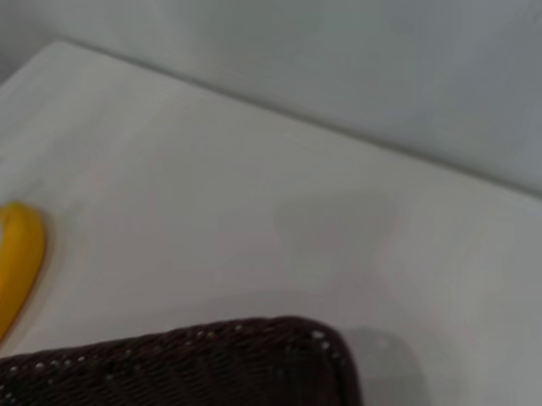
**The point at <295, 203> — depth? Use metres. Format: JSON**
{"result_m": 0.481}

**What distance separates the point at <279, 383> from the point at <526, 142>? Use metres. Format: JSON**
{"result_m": 0.257}

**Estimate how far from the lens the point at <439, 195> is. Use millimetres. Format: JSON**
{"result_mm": 447}

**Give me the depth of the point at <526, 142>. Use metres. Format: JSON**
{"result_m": 0.395}

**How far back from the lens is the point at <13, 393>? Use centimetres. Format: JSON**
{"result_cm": 37.0}

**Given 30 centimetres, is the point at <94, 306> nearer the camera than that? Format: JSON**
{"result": false}

